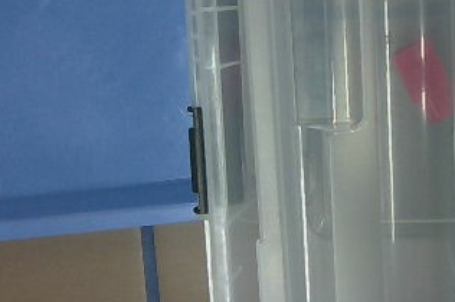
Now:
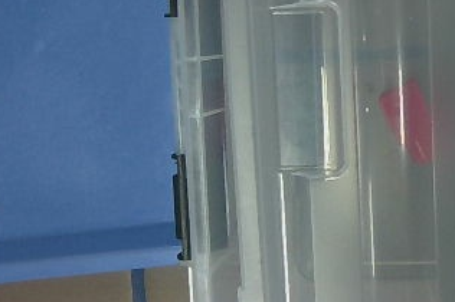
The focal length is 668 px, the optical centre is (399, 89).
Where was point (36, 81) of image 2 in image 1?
[42, 36]
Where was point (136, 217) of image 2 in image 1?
[145, 175]
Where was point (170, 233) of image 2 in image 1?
[183, 189]
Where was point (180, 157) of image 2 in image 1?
[196, 110]
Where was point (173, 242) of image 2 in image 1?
[186, 198]
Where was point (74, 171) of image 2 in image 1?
[82, 128]
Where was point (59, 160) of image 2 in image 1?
[67, 116]
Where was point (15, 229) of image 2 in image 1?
[23, 185]
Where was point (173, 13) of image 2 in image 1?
out of view
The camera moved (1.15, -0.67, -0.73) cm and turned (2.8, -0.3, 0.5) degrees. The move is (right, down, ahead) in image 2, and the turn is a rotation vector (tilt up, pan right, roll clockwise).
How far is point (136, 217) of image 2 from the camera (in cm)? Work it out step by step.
Same point in image 1: (145, 175)
Lens distortion: small
Without the rotation = (145, 175) rotated by (-2.8, 0.3, -0.5) degrees = (148, 210)
Shift in x = 148 - 136 = 12 px
Pixels from centre = 148 - 399 = -251 px
Depth = (focal length * move right - pixels from centre * move ahead) / shift = (668 * 1.15 - (-251) * (-0.73)) / 12 = (768.2 - 183.23) / 12 = 584.97 / 12 = 48.7 cm
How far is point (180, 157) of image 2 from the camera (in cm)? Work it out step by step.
Same point in image 1: (196, 110)
Lens distortion: small
Without the rotation = (196, 110) rotated by (-2.8, 0.3, -0.5) degrees = (200, 144)
Shift in x = 200 - 180 = 20 px
Pixels from centre = 200 - 399 = -199 px
Depth = (focal length * move right - pixels from centre * move ahead) / shift = (668 * 1.15 - (-199) * (-0.73)) / 20 = (768.2 - 145.27) / 20 = 622.93 / 20 = 31.1 cm
